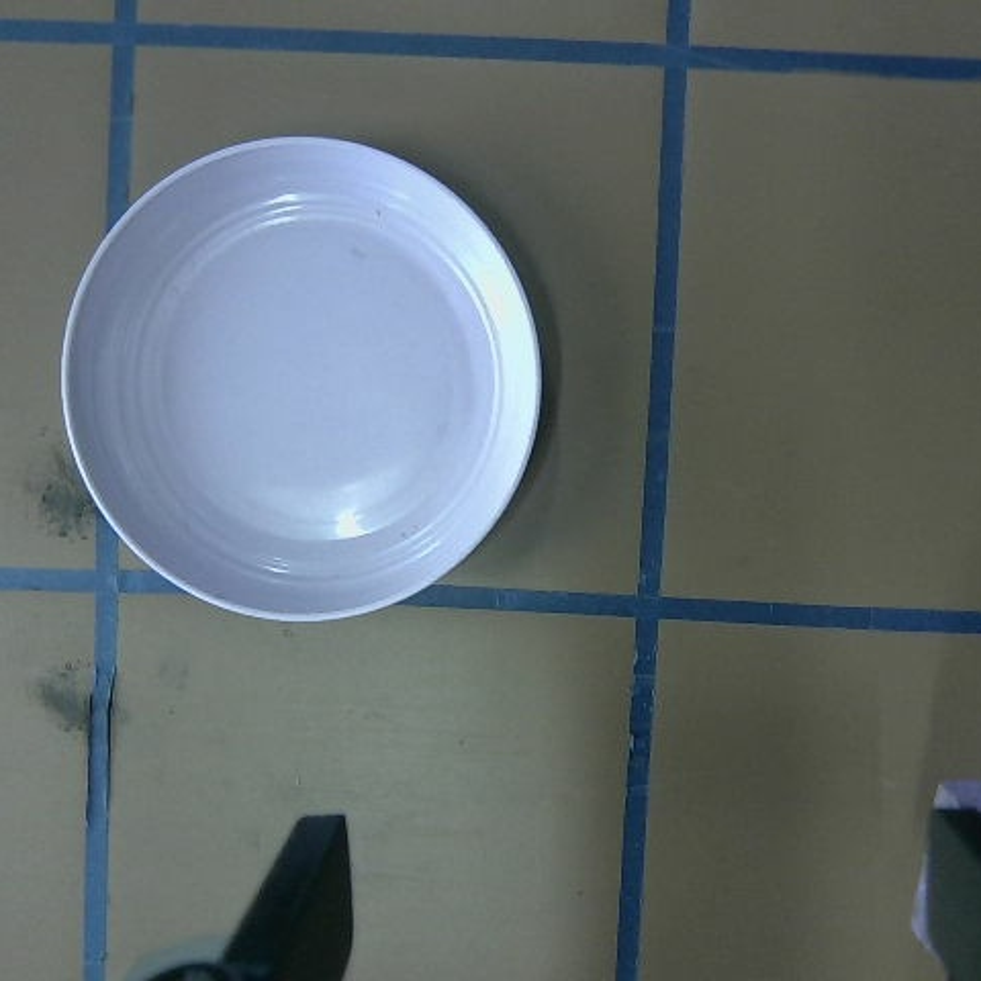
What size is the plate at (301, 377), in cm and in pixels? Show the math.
Physical size ~ 19.6 cm
Edges: (301, 137), (301, 620)
Size in the image = 620 - 137 = 483 px
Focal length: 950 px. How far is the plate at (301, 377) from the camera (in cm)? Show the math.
Depth = focal length * physical size / size in the image = 950 * 19.6 / 483 = 38.6 cm
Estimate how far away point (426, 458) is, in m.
0.409
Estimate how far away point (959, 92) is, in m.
0.401
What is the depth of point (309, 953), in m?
0.122
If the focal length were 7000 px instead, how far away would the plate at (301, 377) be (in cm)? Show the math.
Depth = focal length * physical size / size in the image = 7000 * 19.6 / 483 = 284.1 cm
